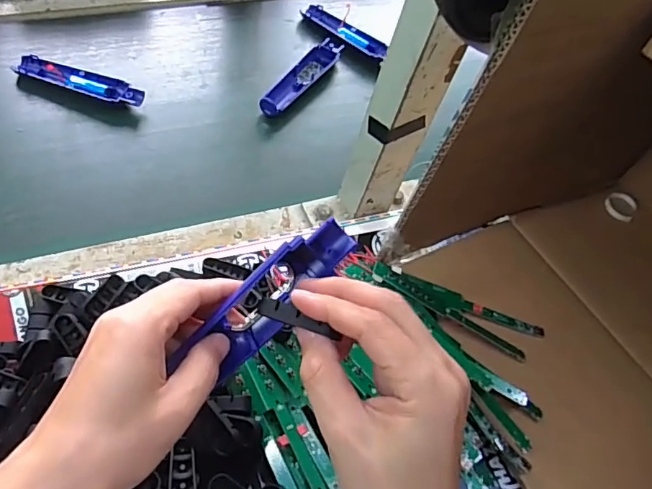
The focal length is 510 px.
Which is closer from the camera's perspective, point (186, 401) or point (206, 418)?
point (186, 401)

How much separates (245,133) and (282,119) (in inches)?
2.18

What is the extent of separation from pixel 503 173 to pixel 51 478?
430 millimetres

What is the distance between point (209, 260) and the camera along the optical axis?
450mm

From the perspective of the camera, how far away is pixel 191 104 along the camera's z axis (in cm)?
61.0

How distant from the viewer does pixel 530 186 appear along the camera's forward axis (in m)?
0.552

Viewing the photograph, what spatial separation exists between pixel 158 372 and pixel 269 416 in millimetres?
154

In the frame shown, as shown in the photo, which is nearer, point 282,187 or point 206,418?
point 206,418

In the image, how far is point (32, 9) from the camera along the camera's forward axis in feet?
2.169

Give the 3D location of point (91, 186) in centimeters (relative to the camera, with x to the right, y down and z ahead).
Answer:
(-24.9, -6.1, 51.0)

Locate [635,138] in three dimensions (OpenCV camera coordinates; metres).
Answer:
(0.336, -0.121, 0.609)

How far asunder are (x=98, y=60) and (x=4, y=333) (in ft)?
1.299

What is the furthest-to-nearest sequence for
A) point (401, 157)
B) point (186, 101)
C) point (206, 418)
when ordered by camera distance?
point (186, 101), point (401, 157), point (206, 418)

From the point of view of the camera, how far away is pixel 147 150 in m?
0.555

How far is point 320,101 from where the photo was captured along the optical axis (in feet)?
2.218

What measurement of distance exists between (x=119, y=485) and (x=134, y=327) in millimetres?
70

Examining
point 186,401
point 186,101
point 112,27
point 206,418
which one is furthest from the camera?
point 112,27

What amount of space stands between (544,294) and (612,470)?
0.160 metres

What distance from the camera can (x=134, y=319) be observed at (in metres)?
0.251

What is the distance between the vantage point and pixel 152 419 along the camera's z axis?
0.810 feet

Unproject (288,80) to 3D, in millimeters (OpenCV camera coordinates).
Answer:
(-50, -218, 655)

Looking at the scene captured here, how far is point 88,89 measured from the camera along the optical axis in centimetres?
57.1

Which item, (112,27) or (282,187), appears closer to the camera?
(282,187)
